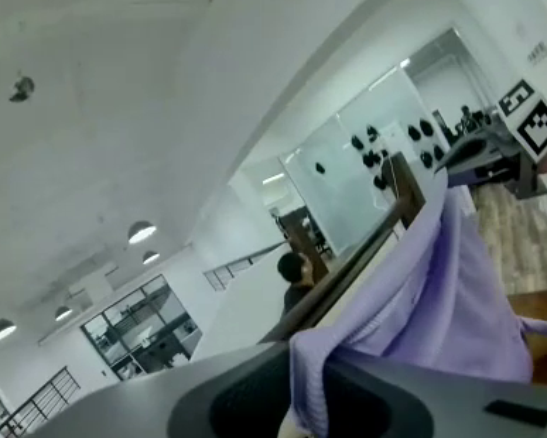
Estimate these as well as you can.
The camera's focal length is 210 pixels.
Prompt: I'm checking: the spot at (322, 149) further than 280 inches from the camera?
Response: no

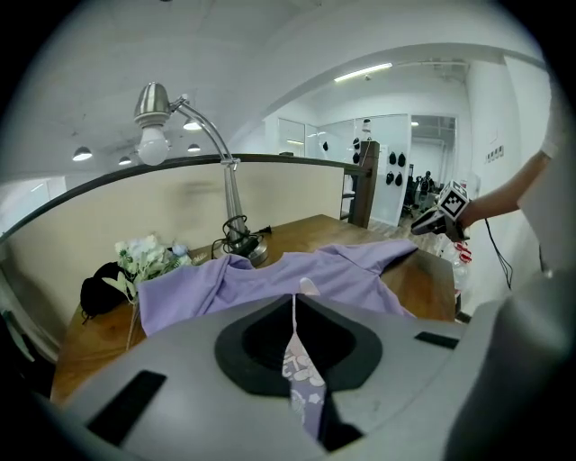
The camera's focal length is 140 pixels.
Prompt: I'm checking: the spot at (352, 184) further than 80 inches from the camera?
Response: no

